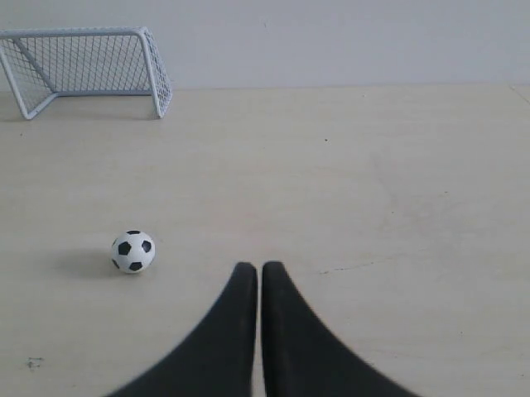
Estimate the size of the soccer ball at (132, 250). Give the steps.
Physical size ~ 3.6 cm
Endpoints: (132, 230), (132, 273)
Apparent size = 273 - 230 = 43 px
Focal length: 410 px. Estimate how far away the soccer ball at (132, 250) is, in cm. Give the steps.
Distance = focal length * physical size / apparent size = 410 * 3.6 / 43 = 34.3 cm
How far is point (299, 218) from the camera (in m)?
0.405
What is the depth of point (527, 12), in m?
0.587
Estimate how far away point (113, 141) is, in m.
0.544
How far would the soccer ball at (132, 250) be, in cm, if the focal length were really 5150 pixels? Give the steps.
Distance = focal length * physical size / apparent size = 5150 * 3.6 / 43 = 431.2 cm
